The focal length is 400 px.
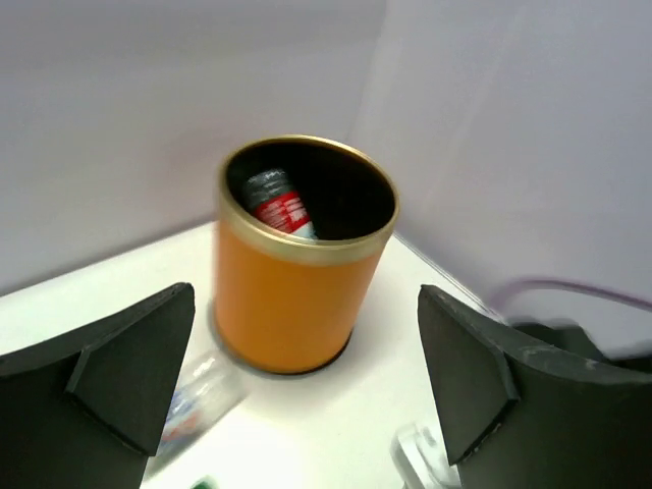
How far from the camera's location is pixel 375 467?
0.513 m

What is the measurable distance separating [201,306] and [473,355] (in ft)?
1.933

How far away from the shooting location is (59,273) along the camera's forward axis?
62.7cm

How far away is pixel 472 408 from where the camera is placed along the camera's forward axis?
9.5 cm

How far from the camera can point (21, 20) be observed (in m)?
0.414

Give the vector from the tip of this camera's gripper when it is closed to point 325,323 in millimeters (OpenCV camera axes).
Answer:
(14, 77, 351)

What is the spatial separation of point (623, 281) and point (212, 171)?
0.700 meters

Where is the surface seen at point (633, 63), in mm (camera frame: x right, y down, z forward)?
(413, -243, 520)

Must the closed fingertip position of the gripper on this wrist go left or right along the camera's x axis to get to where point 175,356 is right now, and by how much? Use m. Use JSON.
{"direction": "left", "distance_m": 0.042}

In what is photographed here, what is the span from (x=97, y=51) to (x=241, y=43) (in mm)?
208

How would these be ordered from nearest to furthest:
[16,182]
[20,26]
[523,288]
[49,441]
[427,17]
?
[49,441] → [20,26] → [16,182] → [427,17] → [523,288]

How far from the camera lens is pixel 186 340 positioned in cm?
14.6

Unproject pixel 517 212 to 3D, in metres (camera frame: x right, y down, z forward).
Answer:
(0.350, -0.063, 0.701)

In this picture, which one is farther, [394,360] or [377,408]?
[394,360]

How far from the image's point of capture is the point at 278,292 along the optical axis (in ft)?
1.459

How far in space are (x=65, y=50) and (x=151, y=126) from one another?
0.477 feet

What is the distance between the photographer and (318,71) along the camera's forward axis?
2.422 feet

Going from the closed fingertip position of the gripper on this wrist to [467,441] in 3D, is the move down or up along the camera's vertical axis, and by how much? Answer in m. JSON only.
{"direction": "down", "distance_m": 0.031}

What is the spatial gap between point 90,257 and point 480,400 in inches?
27.26

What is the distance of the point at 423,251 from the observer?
0.883 meters

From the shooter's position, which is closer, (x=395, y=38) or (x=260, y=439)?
(x=260, y=439)

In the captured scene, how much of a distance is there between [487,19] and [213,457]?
2.450 ft

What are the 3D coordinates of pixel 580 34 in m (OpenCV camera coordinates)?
(0.363, -0.297, 0.548)

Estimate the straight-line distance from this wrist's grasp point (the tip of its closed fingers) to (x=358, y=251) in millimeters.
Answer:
274

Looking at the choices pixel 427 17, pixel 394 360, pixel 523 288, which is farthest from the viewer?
pixel 523 288

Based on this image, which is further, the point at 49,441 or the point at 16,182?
the point at 16,182

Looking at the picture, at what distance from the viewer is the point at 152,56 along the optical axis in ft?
1.716
